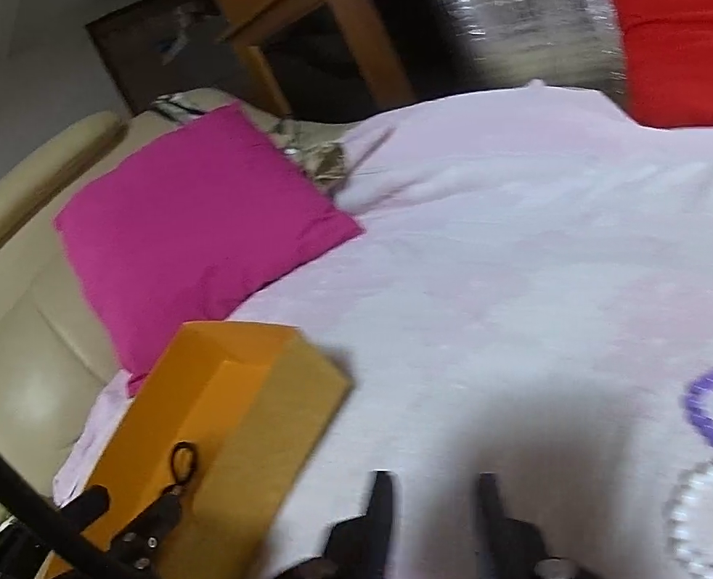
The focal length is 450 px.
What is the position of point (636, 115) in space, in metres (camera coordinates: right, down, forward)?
(0.439, -0.313, 0.594)

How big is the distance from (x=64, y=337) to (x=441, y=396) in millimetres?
622

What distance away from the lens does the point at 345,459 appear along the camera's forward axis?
10.75 inches

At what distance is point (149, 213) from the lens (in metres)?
0.59

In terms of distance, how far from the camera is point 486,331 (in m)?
0.31

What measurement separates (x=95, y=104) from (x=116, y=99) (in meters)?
0.24

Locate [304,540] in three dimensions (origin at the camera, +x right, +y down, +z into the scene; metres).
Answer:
(-0.036, 0.147, 0.236)

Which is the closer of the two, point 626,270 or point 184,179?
point 626,270

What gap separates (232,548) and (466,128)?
59.7cm

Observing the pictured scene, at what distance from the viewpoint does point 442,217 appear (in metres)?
0.52

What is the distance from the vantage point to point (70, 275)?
64.8 cm

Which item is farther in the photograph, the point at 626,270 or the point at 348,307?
the point at 348,307

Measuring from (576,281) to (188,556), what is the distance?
32.3 cm

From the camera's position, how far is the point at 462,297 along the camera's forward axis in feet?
1.17

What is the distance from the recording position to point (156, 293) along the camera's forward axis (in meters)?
0.55

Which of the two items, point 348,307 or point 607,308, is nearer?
point 607,308

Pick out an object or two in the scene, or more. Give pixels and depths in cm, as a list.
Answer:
- box (269, 430): 26.3 cm

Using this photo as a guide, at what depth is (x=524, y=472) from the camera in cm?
20.5
